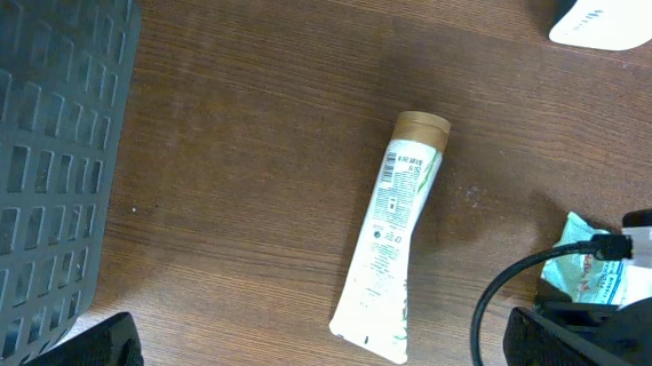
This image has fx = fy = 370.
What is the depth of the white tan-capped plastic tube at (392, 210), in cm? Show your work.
Real size ≈ 21.1 cm
Endpoints: (366, 349), (411, 112)
Size in the image = √((411 − 366)² + (349 − 112)²) = 241 px
Depth = focal length × real size ÷ size in the image = 370 × 21.1 ÷ 241 = 32.4 cm
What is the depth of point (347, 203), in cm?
35.7
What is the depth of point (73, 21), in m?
0.240
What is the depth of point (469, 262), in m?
0.359
